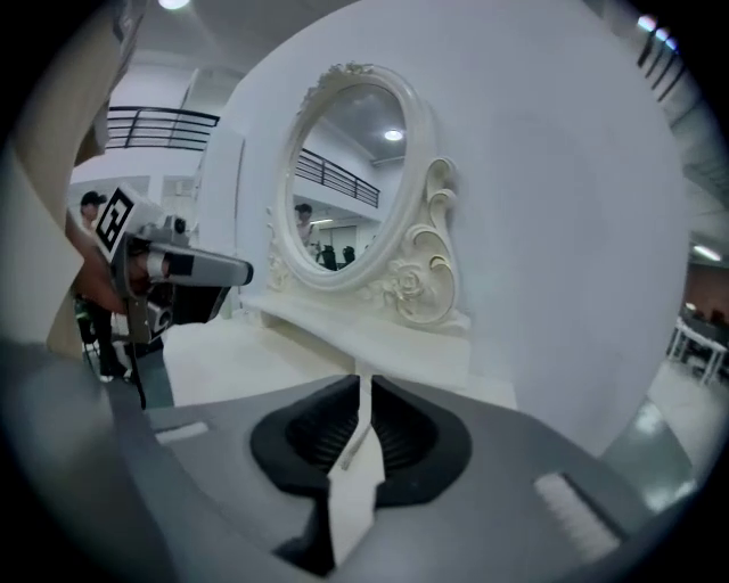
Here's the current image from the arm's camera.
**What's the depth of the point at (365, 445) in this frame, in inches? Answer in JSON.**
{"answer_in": 7.4}

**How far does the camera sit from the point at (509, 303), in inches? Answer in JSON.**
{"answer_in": 10.3}

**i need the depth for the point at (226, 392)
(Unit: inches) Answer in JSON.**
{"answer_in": 9.8}

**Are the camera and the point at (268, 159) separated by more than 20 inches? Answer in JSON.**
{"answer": true}

